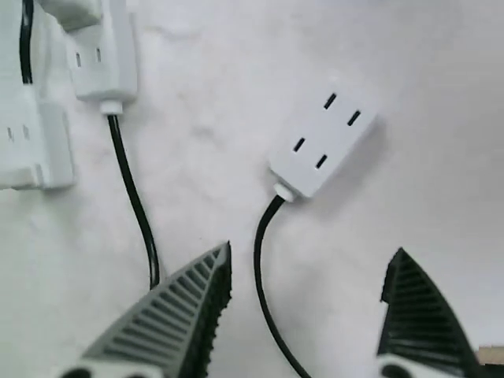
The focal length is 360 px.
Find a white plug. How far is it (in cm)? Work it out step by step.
Position in the image: (327, 124)
Edge pixels: (277, 189), (350, 96)
Size in pixels = sqrt((350 - 277)^2 + (189 - 96)^2) = 118 px
True size ≈ 5.1 cm
Depth = focal length * true size / size in pixels = 360 * 5.1 / 118 = 15.6 cm
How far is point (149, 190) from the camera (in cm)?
18.5
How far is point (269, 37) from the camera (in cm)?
15.3
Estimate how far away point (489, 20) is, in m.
0.134
